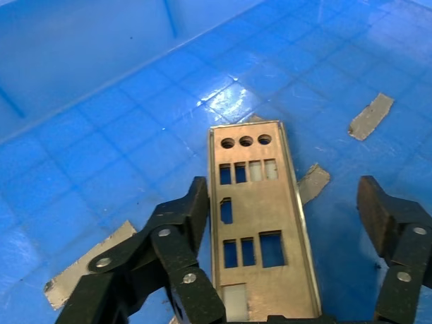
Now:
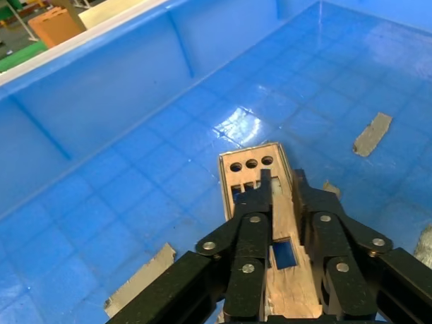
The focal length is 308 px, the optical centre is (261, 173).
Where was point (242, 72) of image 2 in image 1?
[232, 37]
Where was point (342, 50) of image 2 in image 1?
[345, 23]
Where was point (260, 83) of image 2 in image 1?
[251, 51]
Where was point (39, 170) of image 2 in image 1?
out of view
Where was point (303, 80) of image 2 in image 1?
[299, 51]
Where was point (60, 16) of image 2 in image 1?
out of view
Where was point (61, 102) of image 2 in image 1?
[11, 46]
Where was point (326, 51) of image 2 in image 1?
[327, 23]
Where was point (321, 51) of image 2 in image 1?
[321, 23]
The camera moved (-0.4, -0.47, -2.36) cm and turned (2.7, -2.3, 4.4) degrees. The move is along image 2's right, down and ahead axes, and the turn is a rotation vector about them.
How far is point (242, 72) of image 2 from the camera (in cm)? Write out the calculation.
Same point in image 1: (232, 37)
Lens distortion: small
With the camera's turn undone = (232, 37) rotated by (-2.7, 2.3, -4.4) degrees = (235, 57)
Disparity in y = 57 - 72 = -15 px
Pixels from centre = 57 - 173 = -116 px
Depth = (focal length · move down - pixels from centre · move ahead) / disparity = (308 · (-0.47) - (-116) · (-2.36)) / (-15) = (-144.76 - 273.76) / (-15) = -418.52 / (-15) = 27.9 cm
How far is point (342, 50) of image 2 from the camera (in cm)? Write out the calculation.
Same point in image 1: (345, 23)
Lens distortion: small
With the camera's turn undone = (345, 23) rotated by (-2.7, 2.3, -4.4) degrees = (345, 33)
Disparity in y = 33 - 50 = -17 px
Pixels from centre = 33 - 173 = -140 px
Depth = (focal length · move down - pixels from centre · move ahead) / disparity = (308 · (-0.47) - (-140) · (-2.36)) / (-17) = (-144.76 - 330.4) / (-17) = -475.16 / (-17) = 28.0 cm
